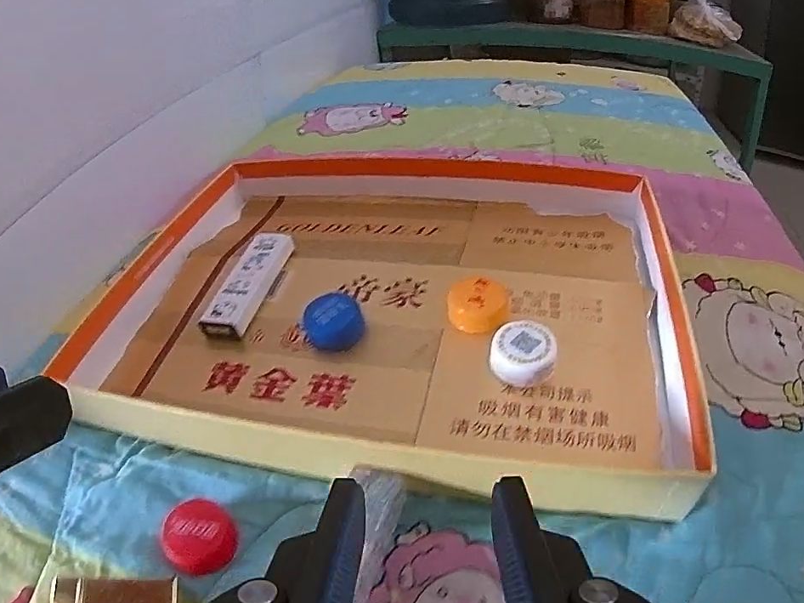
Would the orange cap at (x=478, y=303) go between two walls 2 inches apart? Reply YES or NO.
YES.
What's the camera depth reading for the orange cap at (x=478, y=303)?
Approx. 10 inches.
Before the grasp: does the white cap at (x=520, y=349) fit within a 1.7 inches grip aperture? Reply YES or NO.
YES.
